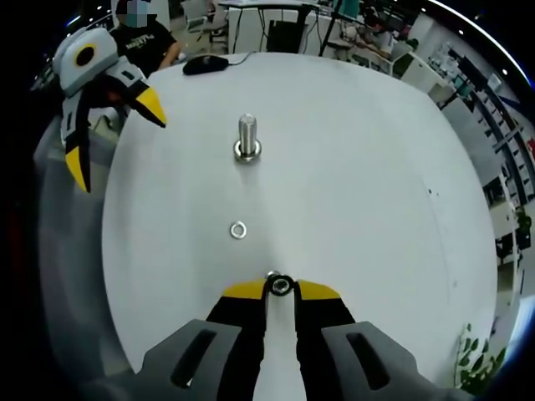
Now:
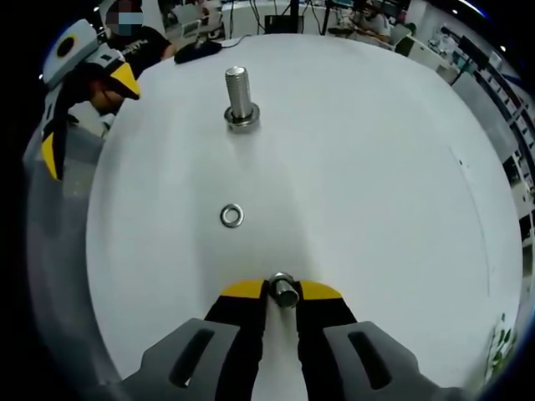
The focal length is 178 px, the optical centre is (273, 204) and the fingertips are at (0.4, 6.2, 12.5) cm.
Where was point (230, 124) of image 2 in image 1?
[237, 156]
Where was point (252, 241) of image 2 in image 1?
[254, 251]
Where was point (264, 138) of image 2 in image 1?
[265, 167]
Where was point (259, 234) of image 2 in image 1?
[260, 245]
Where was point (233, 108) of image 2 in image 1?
[241, 143]
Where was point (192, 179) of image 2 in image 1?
[205, 199]
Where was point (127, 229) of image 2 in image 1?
[145, 235]
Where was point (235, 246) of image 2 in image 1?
[239, 253]
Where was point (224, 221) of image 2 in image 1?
[232, 234]
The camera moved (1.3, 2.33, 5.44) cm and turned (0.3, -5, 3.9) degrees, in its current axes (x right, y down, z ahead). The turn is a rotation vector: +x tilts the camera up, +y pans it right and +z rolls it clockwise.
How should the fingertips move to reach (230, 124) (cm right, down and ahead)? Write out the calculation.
Same point in image 1: (237, 156)
Lens distortion: too large to triangulate
Depth ≈ 15.8 cm
Right of the camera ≈ -4.3 cm
Down from the camera ≈ -7.9 cm
Offset = (right, down, depth) - fingertips = (-4.3, -7.9, 15.8) - (0.4, 6.2, 12.5) = (-4.7, -14.1, 3.3) cm
Between the fingers? no
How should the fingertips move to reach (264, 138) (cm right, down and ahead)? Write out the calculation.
Same point in image 1: (265, 167)
Lens distortion: too large to triangulate
Depth ≈ 16.7 cm
Right of the camera ≈ -0.9 cm
Down from the camera ≈ -6.6 cm
Offset = (right, down, depth) - fingertips = (-0.9, -6.6, 16.7) - (0.4, 6.2, 12.5) = (-1.3, -12.8, 4.2) cm
Between the fingers? no
